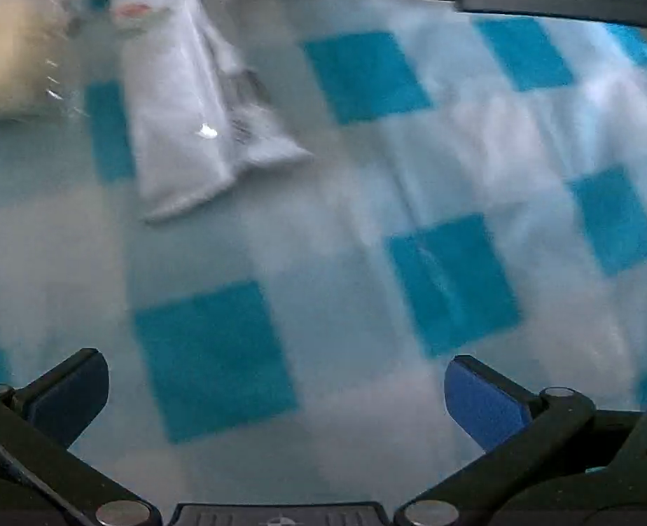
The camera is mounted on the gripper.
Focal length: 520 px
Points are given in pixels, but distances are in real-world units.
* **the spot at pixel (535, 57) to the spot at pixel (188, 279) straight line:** 238 mm
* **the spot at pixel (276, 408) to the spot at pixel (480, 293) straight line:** 101 mm
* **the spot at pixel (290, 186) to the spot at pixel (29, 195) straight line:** 116 mm
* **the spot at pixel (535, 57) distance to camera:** 283 mm
